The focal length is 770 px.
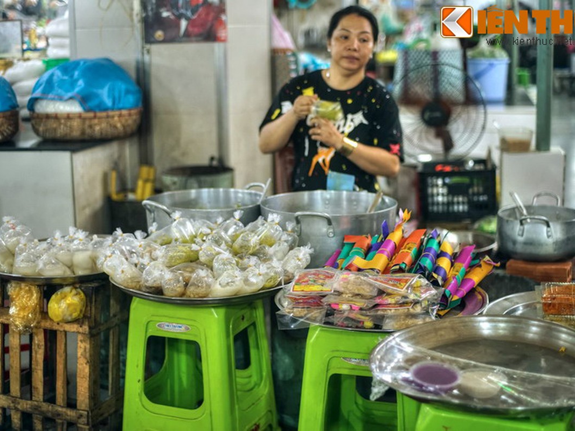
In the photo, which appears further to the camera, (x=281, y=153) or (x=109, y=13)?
(x=109, y=13)

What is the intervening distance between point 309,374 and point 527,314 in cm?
67

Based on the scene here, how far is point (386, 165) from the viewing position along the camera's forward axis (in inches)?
125

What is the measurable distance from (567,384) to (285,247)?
3.46 feet

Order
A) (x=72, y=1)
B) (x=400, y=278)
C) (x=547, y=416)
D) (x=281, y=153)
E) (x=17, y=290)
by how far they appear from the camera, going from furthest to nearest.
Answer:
(x=72, y=1) → (x=281, y=153) → (x=17, y=290) → (x=400, y=278) → (x=547, y=416)

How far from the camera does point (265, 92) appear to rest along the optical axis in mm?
5197

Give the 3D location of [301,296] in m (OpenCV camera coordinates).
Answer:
(0.04, 0.22, 2.05)

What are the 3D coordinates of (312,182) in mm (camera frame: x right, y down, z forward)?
(109, -142, 3286)

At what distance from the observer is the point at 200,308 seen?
7.56 ft

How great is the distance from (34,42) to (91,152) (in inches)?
38.1

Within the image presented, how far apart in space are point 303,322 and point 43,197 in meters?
2.40

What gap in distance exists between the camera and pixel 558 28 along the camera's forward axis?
396cm

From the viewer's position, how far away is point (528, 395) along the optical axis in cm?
154

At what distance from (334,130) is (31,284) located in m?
1.29

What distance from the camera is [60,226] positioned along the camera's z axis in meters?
4.04

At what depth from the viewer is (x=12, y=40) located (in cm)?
447

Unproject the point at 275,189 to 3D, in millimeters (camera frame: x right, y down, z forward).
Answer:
(-78, -168, 5036)

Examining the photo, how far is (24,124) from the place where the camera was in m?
4.55

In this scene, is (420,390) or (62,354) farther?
(62,354)

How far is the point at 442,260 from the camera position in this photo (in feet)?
7.43

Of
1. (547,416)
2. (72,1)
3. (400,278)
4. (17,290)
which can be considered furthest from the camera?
(72,1)

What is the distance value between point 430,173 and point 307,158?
1802 millimetres

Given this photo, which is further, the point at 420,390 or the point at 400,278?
the point at 400,278
